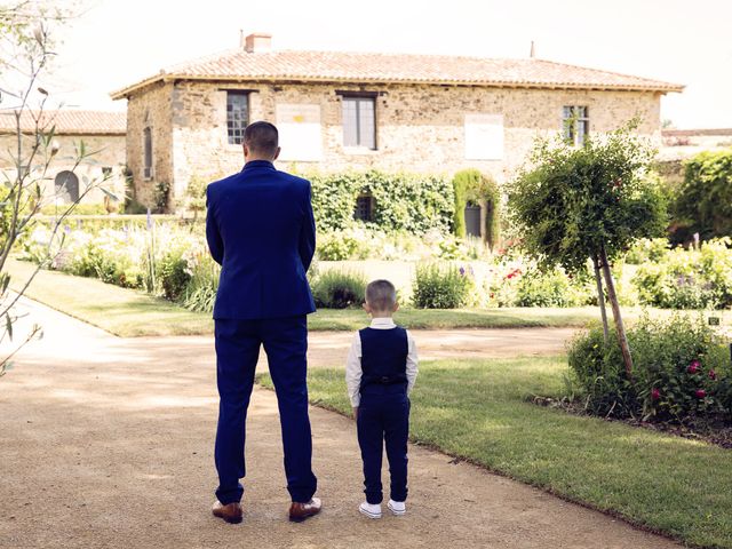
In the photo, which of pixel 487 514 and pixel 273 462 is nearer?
pixel 487 514

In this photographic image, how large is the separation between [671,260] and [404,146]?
51.9 feet

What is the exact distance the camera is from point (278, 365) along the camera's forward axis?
14.7 ft

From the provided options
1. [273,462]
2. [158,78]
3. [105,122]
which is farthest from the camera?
[105,122]

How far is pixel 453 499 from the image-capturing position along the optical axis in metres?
4.84

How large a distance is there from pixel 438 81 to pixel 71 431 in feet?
82.9

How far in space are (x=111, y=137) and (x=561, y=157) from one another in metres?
37.5

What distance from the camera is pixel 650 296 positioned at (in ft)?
49.8

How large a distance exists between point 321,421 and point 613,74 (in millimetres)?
29402

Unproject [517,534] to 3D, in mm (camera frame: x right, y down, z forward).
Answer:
(682, 1171, 4301)

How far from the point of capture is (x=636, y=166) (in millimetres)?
7027

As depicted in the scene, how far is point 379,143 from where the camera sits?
3031 centimetres

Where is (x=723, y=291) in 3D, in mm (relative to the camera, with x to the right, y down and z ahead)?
(5649, 262, 15102)

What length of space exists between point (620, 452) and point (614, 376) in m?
1.29

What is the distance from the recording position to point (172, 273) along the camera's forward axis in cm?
1539

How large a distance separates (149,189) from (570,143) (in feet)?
83.2

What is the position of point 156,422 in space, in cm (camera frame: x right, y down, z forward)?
(-147, 104, 668)

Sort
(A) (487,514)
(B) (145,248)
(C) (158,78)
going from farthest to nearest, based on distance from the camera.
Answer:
1. (C) (158,78)
2. (B) (145,248)
3. (A) (487,514)

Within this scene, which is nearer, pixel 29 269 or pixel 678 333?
pixel 678 333

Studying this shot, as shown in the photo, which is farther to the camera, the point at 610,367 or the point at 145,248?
the point at 145,248

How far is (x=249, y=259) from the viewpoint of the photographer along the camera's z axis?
4.45 m

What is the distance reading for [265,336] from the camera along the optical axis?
4480 mm

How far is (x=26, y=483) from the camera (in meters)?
5.13
